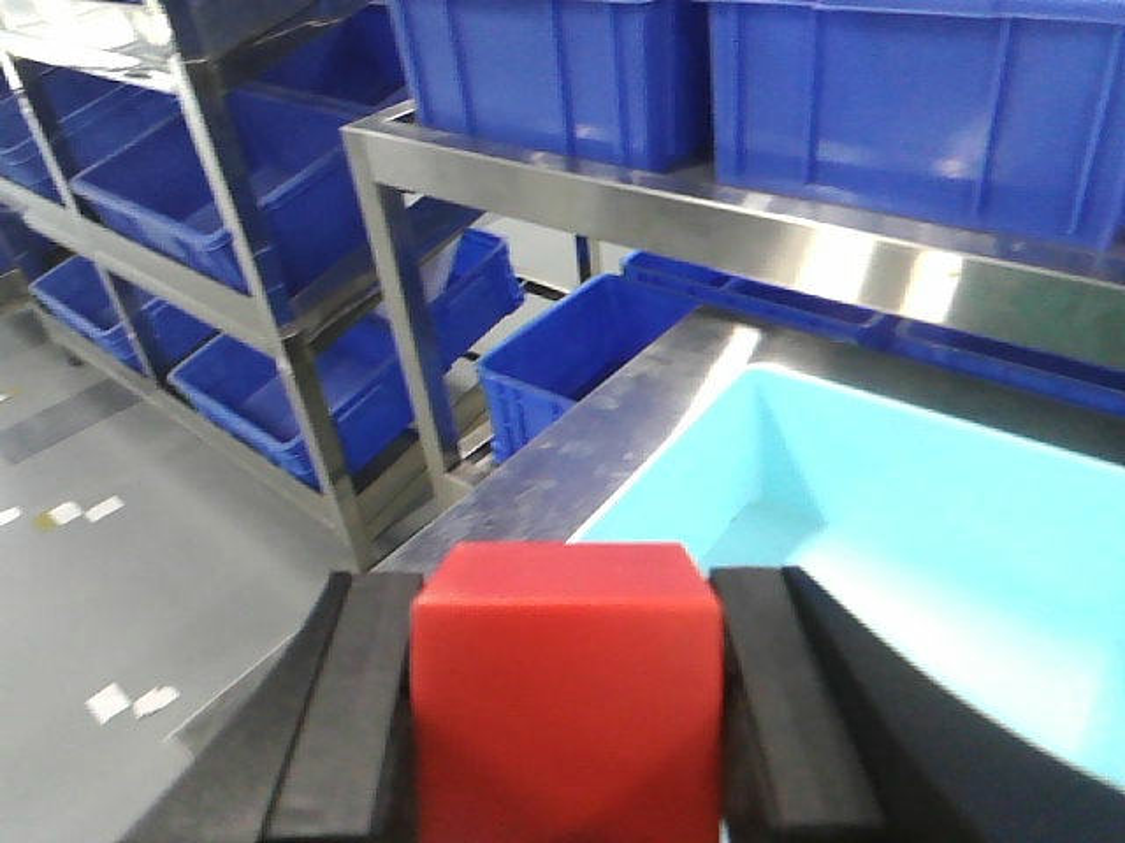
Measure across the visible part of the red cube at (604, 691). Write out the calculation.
Real size ≈ 3.3 cm
Opposite edges: (412, 691), (723, 691)
Apparent size = 723 - 412 = 311 px
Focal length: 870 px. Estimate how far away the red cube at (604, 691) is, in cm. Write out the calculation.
Distance = focal length · real size / apparent size = 870 · 3.3 / 311 = 9.2 cm
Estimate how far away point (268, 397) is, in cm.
168.9
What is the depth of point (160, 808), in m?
0.07
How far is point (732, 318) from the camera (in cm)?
74.4
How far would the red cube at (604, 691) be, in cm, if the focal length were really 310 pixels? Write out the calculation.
Distance = focal length · real size / apparent size = 310 · 3.3 / 311 = 3.3 cm
